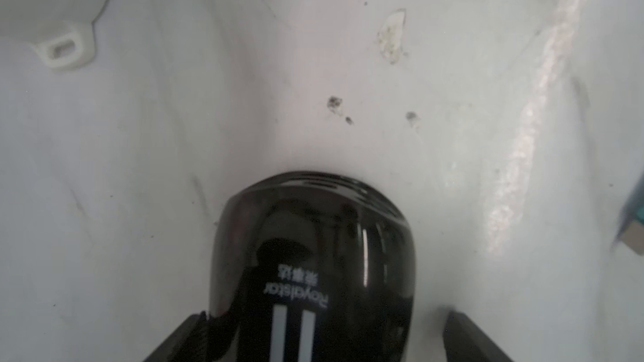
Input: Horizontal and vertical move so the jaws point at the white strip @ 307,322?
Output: 0.005 m left; 0.024 m up.
